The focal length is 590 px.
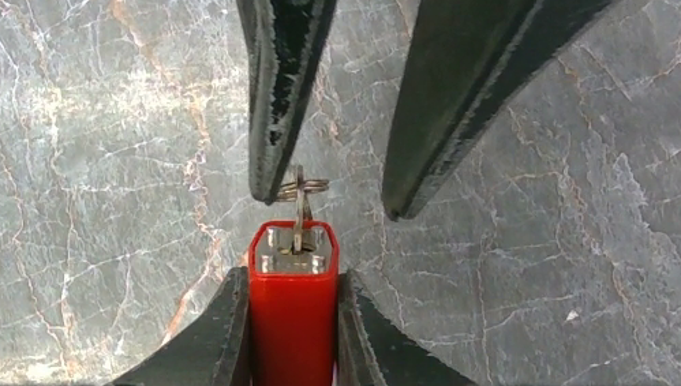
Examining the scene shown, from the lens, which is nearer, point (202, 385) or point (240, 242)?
point (202, 385)

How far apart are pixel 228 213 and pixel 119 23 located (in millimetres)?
83

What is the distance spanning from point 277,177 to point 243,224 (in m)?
0.10

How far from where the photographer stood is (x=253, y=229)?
0.21 metres

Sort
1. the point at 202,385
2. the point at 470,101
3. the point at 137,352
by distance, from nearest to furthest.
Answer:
the point at 202,385
the point at 470,101
the point at 137,352

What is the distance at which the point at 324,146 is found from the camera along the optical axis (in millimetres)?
217

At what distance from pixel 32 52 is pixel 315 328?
0.18 m

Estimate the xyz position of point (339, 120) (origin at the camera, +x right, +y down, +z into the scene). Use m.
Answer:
(-0.001, -0.026, 0.218)

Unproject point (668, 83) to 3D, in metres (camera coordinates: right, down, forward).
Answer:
(0.120, -0.040, 0.224)

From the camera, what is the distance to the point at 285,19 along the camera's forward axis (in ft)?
0.28

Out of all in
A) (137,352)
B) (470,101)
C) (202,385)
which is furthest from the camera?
(137,352)

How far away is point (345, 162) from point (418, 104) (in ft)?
0.33

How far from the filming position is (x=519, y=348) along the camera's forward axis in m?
0.21

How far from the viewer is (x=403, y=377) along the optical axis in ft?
0.27

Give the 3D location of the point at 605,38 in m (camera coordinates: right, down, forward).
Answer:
(0.097, -0.057, 0.225)

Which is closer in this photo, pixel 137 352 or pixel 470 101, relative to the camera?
pixel 470 101

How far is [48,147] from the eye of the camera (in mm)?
213

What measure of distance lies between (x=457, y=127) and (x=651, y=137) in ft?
0.49

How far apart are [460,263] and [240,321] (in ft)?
0.41

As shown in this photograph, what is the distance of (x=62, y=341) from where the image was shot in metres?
0.21

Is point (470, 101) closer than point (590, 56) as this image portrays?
Yes

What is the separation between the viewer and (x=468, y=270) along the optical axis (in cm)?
21.4

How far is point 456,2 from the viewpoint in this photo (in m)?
0.10
